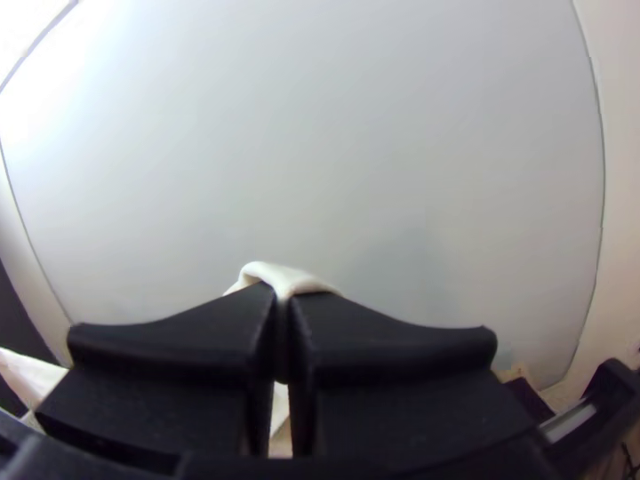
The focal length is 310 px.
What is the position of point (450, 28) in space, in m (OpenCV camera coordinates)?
(0.254, -0.372, 0.423)

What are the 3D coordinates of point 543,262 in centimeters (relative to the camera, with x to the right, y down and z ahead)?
(54.4, 7.3, 59.3)

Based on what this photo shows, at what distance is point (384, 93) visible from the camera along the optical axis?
49.4cm

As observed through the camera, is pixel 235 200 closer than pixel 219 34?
No

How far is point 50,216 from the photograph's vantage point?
2.393 feet

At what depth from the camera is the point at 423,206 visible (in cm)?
57.5

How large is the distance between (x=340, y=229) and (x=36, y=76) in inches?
39.90

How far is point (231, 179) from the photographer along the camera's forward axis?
0.596m

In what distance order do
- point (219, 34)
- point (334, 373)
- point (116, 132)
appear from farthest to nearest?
point (116, 132) → point (219, 34) → point (334, 373)

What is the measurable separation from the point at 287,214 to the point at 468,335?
581mm

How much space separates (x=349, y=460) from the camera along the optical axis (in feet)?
0.096

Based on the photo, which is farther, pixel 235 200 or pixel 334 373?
pixel 235 200

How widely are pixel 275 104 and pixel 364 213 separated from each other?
272 mm

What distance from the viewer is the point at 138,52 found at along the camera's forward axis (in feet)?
1.601

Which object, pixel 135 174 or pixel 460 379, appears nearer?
pixel 460 379

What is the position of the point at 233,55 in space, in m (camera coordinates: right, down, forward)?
(-0.159, -0.349, 0.487)

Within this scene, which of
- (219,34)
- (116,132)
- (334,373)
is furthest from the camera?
(116,132)

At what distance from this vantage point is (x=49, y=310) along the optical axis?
976mm

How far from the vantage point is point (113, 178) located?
0.632 meters

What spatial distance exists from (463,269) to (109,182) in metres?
0.879

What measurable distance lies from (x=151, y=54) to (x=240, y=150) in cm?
30.5

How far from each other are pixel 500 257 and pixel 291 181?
0.492 meters

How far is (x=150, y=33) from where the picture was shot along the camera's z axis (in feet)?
1.536
